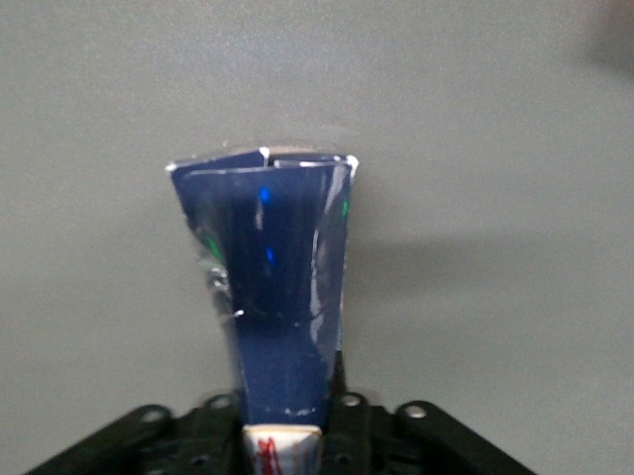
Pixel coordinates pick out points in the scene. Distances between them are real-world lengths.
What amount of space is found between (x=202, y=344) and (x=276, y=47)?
0.542 feet

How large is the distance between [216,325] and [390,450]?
0.462ft

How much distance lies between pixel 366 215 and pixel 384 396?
0.380 feet

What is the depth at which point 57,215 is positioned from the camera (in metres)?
0.200

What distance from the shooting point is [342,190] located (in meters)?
0.150

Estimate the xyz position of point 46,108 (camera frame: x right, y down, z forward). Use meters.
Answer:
(-0.132, -0.065, 0.184)

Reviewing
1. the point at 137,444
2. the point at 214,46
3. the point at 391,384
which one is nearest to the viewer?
the point at 137,444

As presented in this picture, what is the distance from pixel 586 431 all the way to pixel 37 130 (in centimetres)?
35.9

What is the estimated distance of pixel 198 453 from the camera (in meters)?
0.088

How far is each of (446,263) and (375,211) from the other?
0.049m

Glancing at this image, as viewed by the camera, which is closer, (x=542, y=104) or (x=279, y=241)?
(x=279, y=241)

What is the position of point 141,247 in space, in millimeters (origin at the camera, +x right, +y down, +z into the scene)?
(-96, 3, 206)

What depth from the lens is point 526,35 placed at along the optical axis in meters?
0.176

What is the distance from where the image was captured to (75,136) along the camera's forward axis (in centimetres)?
18.8

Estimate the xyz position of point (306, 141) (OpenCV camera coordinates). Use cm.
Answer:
(-0.6, -5.0, 18.8)

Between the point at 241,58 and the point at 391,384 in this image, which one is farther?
the point at 391,384

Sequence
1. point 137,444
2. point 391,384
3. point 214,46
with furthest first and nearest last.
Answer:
point 391,384
point 214,46
point 137,444

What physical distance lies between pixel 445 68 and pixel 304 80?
0.217ft

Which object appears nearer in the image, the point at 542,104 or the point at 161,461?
the point at 161,461

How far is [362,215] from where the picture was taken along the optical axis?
0.200 metres

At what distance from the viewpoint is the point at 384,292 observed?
21.4cm

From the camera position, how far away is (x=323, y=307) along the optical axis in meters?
0.131

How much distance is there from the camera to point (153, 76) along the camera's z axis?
18.0 centimetres
